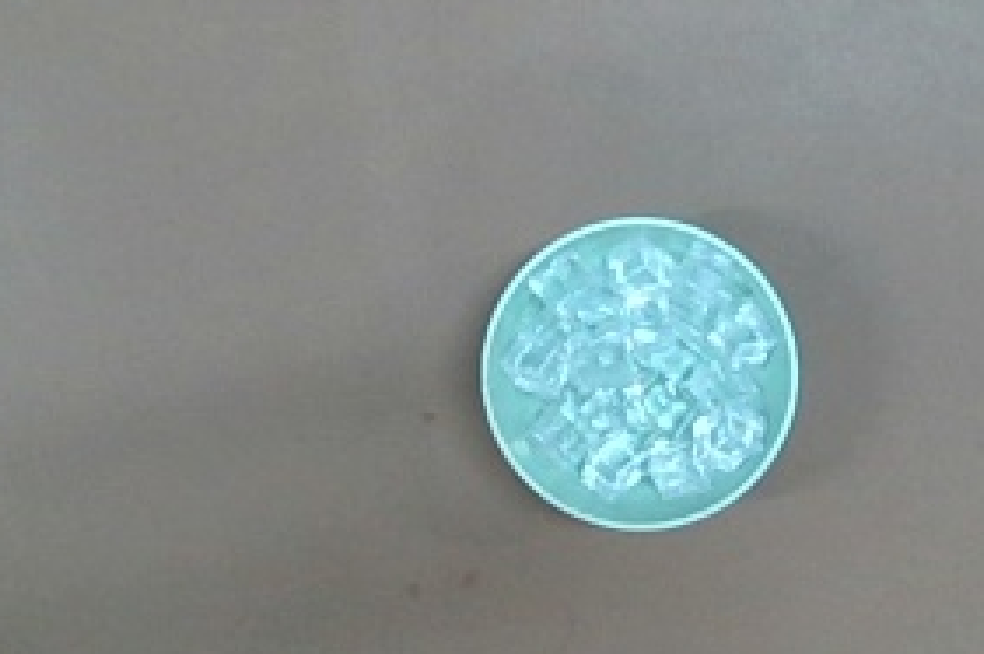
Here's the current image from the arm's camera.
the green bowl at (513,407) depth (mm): 595
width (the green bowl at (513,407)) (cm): 14
